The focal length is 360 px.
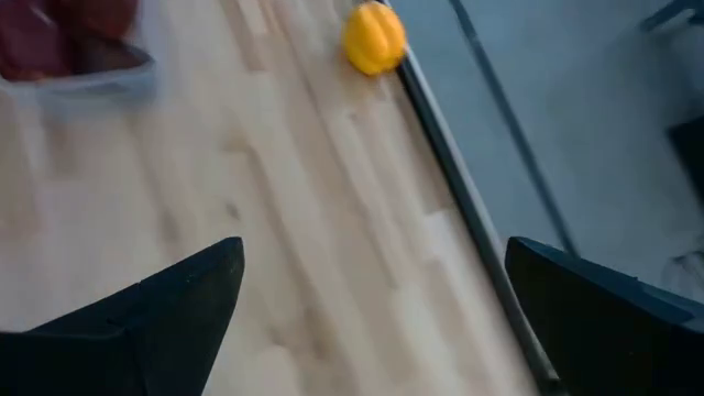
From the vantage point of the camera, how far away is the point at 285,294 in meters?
0.398

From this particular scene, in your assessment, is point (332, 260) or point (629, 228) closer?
point (332, 260)

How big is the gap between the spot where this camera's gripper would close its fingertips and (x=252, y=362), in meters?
0.322

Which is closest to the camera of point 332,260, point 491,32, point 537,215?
point 332,260

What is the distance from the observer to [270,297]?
0.392m

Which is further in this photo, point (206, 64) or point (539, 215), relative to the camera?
point (539, 215)

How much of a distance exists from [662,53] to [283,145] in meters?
3.339

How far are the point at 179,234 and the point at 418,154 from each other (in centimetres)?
31.8

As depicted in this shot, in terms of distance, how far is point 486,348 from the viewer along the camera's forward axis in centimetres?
45.6

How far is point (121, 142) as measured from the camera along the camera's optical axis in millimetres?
386

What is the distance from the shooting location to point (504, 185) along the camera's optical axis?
181.8cm

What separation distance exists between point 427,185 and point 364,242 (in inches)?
4.89

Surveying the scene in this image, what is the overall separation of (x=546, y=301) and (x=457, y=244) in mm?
404

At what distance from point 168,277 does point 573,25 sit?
3002 mm

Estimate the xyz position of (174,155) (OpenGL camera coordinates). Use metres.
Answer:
(-0.199, 0.049, -0.400)

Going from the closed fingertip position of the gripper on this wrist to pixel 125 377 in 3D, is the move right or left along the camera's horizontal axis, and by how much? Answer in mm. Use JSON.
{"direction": "left", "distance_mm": 48}

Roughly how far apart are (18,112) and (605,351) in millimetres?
505

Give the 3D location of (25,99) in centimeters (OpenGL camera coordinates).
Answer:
(-34.0, 10.4, -36.9)

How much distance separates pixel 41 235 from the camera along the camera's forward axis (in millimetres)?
342

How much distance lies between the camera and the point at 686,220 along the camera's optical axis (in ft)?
7.153

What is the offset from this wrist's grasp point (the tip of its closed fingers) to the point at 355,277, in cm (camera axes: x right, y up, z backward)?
(-0.6, -7.5, -31.9)

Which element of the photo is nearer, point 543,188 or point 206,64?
point 206,64

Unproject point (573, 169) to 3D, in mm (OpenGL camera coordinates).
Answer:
(1247, 163, -1998)

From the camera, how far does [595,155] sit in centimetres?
208.5

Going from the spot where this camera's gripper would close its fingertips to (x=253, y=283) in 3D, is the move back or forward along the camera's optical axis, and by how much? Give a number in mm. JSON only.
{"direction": "forward", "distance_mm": 281}

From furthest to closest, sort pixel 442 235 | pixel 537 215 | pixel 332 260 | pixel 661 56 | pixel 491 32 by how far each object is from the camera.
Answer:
pixel 661 56, pixel 491 32, pixel 537 215, pixel 442 235, pixel 332 260

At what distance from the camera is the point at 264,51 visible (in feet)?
1.546
